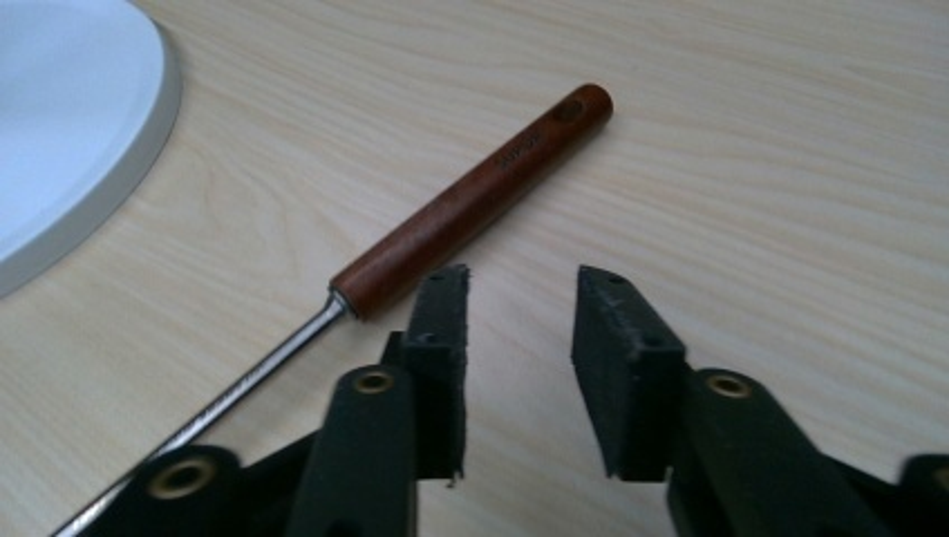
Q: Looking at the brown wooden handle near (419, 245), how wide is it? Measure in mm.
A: about 17mm
